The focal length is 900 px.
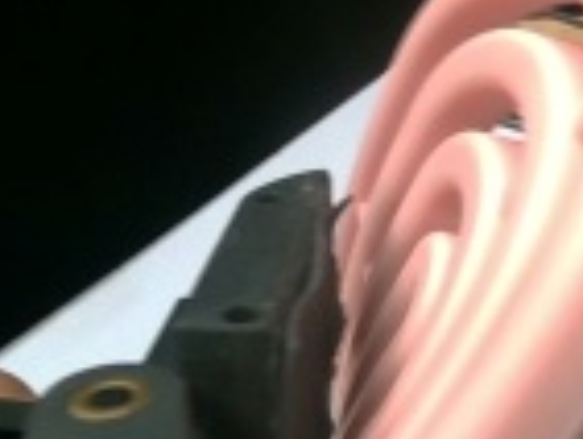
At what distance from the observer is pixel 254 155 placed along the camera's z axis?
4.506 ft

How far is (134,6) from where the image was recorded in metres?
1.248

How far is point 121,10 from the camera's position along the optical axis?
1.240 meters

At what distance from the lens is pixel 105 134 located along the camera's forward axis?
1.255 metres

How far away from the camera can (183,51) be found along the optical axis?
129.4cm

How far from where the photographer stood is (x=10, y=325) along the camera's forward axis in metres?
1.229

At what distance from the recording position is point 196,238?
0.535 metres
